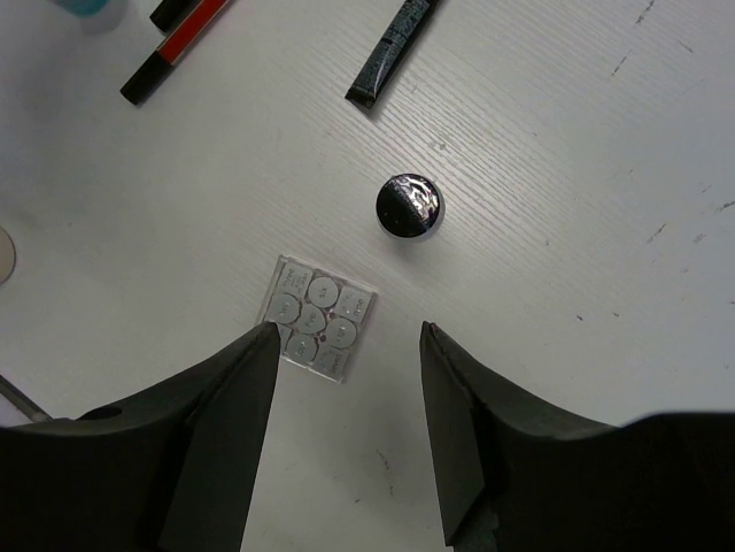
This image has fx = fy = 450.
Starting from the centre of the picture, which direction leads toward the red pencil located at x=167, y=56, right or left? left
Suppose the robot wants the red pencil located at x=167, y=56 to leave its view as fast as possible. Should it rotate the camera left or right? right
